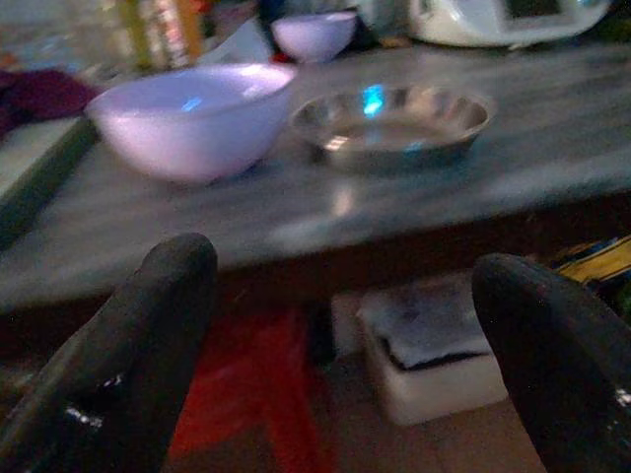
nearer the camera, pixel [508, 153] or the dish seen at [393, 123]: Pixel [508, 153].
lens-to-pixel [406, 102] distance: 369 mm.
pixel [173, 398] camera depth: 75 mm.
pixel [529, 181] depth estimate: 271 mm.
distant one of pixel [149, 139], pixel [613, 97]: Pixel [613, 97].
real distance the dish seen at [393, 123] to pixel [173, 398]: 324 mm.
